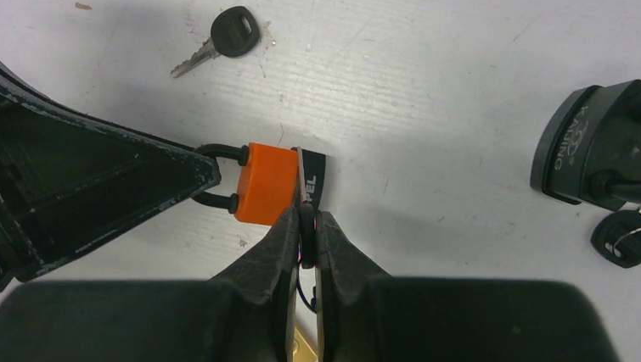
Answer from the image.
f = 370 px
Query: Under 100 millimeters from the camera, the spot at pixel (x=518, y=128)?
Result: no
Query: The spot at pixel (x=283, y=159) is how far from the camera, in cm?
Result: Close to 19.2 centimeters.
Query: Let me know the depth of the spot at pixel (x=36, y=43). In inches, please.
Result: About 9.4 inches.
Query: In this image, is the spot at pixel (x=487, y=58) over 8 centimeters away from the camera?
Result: yes
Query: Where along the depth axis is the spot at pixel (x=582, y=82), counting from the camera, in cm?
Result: Roughly 19.0 centimeters from the viewpoint.
